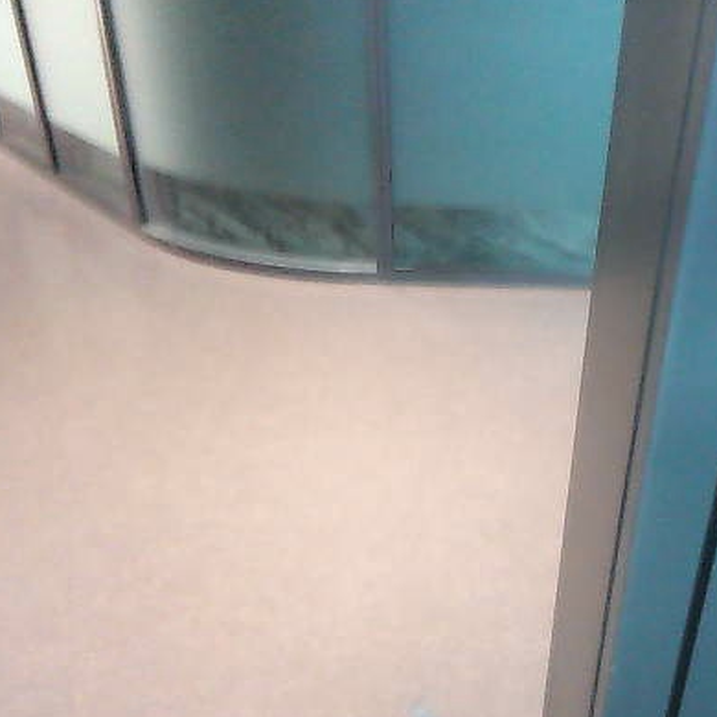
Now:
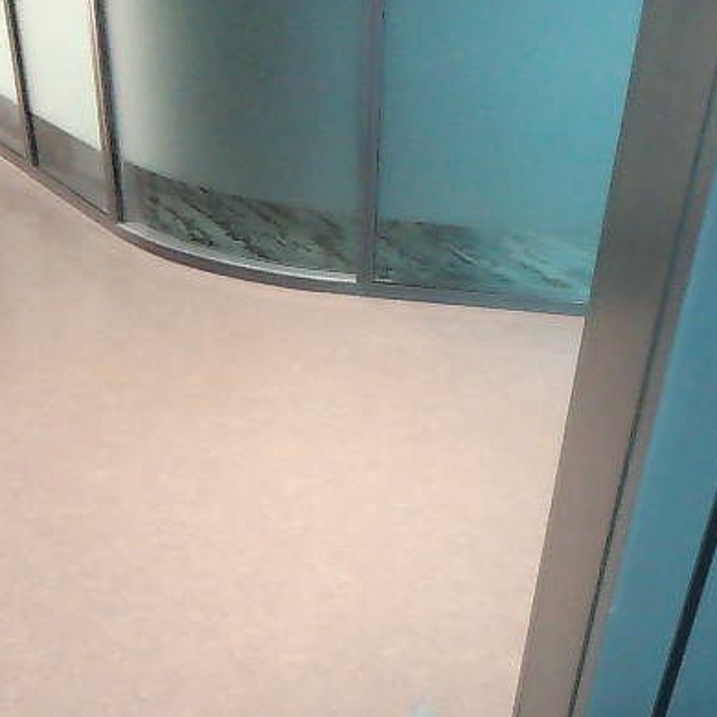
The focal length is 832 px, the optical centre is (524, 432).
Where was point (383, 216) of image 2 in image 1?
[399, 201]
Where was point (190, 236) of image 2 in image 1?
[212, 234]
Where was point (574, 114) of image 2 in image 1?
[584, 86]
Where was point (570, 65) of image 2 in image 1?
[577, 36]
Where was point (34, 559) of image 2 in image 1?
[89, 568]
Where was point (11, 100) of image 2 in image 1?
[29, 110]
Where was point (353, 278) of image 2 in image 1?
[374, 267]
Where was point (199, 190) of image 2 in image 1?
[217, 187]
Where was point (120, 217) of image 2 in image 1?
[143, 221]
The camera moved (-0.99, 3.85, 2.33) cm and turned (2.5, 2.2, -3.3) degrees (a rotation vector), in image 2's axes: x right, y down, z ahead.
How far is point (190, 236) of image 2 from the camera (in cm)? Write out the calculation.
Same point in image 1: (212, 234)
Lens distortion: small
With the camera's turn undone = (212, 234) rotated by (-2.5, -2.2, 3.3) degrees = (189, 251)
Shift in y = 251 - 236 = 15 px
Pixels from centre = 251 - 432 = -181 px
Depth = (focal length · move down - pixels from centre · move ahead) / shift = (832 · 3.85 - (-181) · 2.33) / 15 = (3203.2 - (-421.73)) / 15 = 3624.93 / 15 = 241.7 cm
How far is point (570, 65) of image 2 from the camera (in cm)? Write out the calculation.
Same point in image 1: (577, 36)
Lens distortion: small
With the camera's turn undone = (577, 36) rotated by (-2.5, -2.2, 3.3) degrees = (565, 83)
Shift in y = 83 - 65 = 18 px
Pixels from centre = 83 - 432 = -349 px
Depth = (focal length · move down - pixels from centre · move ahead) / shift = (832 · 3.85 - (-349) · 2.33) / 18 = (3203.2 - (-813.17)) / 18 = 4016.37 / 18 = 223.1 cm
